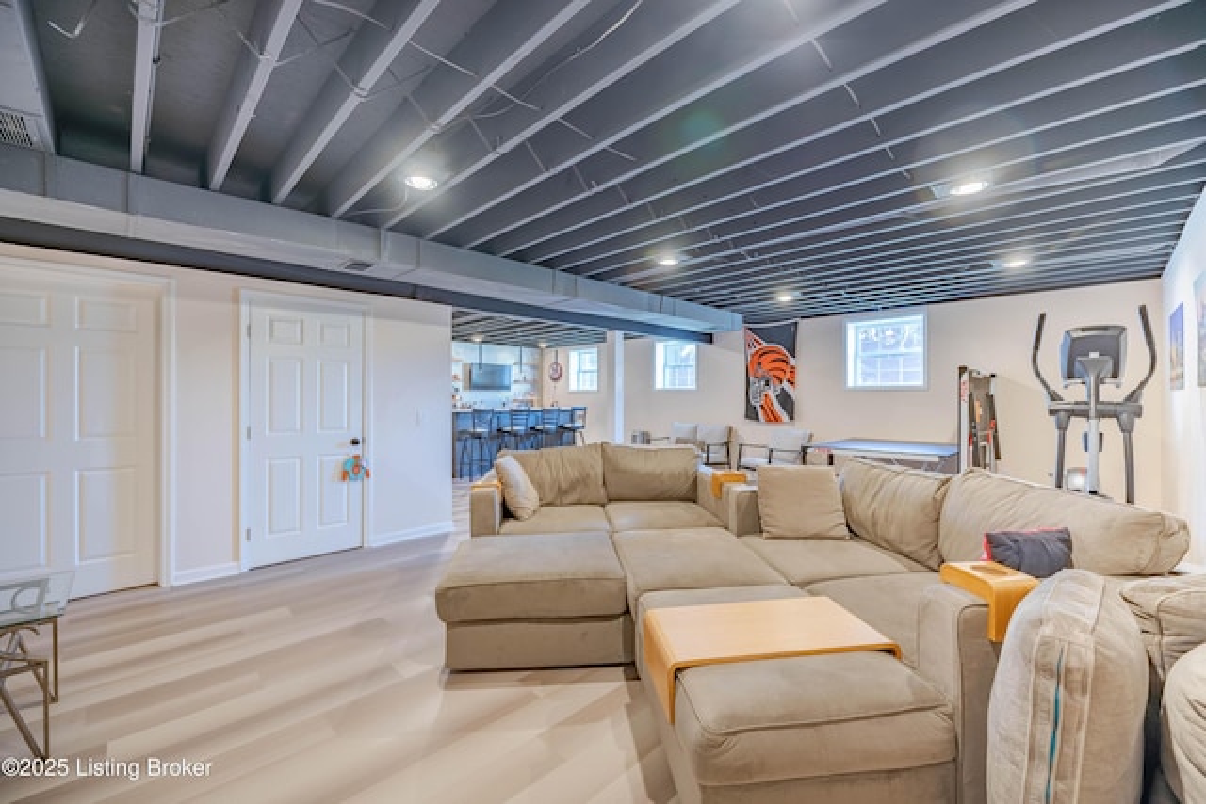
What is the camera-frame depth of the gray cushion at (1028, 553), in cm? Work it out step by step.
Opposite edges: (983, 557), (1072, 552)
True span across the line of sight ≈ 29.0 cm
Apparent span = √((1072 - 983)² + (557 - 552)²) = 89 px
Focal length ≈ 500 px
Depth = focal length × true span / apparent span = 500 × 29.0 / 89 = 162.9 cm
